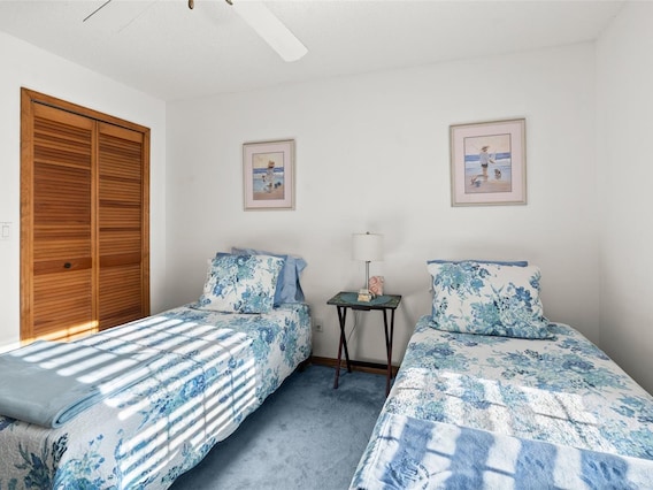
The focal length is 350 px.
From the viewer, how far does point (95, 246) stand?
2957 millimetres

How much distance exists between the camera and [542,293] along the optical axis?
2.50 metres

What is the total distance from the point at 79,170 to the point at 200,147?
103cm

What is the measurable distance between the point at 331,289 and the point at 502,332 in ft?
4.68

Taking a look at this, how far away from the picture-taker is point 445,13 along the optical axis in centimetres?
206

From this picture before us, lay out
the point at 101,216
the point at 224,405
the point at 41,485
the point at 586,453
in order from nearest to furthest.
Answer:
the point at 586,453
the point at 41,485
the point at 224,405
the point at 101,216

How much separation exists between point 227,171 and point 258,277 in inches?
49.0

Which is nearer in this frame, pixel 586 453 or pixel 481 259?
pixel 586 453

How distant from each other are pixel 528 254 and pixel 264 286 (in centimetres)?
199

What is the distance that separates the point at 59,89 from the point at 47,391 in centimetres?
237

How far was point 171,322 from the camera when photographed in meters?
2.37

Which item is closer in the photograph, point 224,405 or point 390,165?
point 224,405

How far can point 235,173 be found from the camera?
3343 millimetres

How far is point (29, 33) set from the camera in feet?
7.78

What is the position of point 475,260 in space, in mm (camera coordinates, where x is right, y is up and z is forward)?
(1132, -118, 2578)

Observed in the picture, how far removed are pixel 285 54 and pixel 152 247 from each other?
2436 millimetres

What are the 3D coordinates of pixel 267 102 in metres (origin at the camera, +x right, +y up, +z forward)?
(-0.54, 1.31, 3.20)

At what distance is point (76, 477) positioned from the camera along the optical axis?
116 cm

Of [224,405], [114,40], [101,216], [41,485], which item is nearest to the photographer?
[41,485]

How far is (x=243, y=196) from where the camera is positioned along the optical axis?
331 cm

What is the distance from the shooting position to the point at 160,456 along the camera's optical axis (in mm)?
1449

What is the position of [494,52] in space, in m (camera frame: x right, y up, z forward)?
(1.25, 1.42, 2.51)
